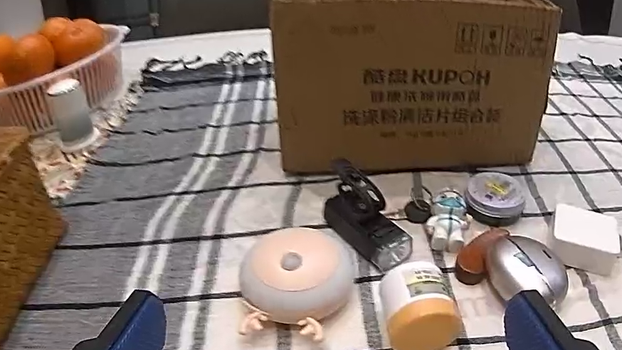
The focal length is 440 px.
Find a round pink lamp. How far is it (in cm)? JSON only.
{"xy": [297, 277], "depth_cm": 24.4}
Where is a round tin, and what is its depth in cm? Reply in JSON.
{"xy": [494, 195], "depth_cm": 32.1}
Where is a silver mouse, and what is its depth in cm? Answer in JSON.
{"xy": [529, 277], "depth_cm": 24.0}
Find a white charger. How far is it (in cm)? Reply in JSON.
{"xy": [586, 237], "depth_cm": 27.2}
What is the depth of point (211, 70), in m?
0.603
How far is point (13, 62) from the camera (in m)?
0.397
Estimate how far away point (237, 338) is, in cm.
24.2
